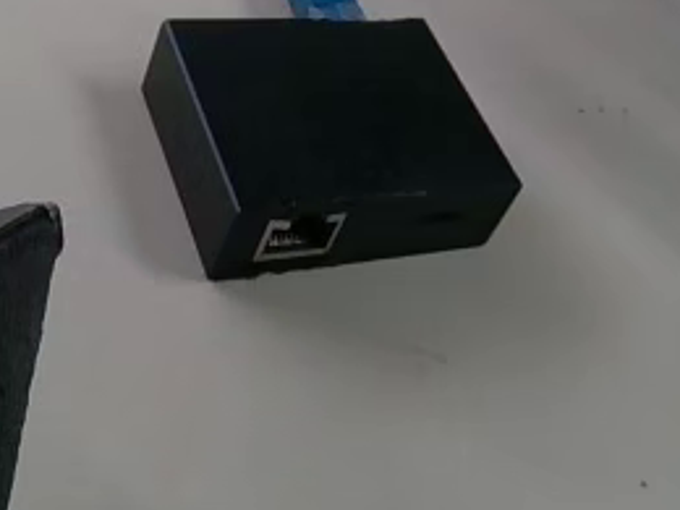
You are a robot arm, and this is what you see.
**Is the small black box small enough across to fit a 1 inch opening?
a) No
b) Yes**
a) No

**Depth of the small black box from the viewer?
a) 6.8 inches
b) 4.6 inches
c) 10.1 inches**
a) 6.8 inches

